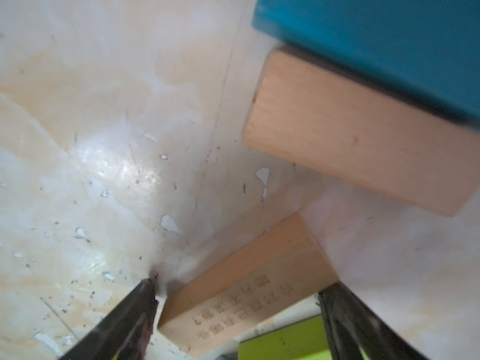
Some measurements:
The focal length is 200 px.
Scanning upward from the bottom edge of the image, which of the plain tan block @ x=362, y=134 or the teal bar @ x=408, y=56 do you hit first?
the plain tan block
If a hook dragged the teal bar @ x=408, y=56 horizontally until it reached the nearer side edge of the picture, would it move right or left?
right
If I push the plain tan block @ x=362, y=134 from its left side, will it move away from the centre or toward the centre of the photo?
away from the centre
Turn the image a quarter turn anticlockwise: which of the plain tan block @ x=362, y=134 or the teal bar @ x=408, y=56 is then nearer the left-hand edge?
the teal bar
Which side of centre would the plain tan block @ x=362, y=134 appear on in a copy of this photo wrongly mirrored left-to-right twice, left or right?
right
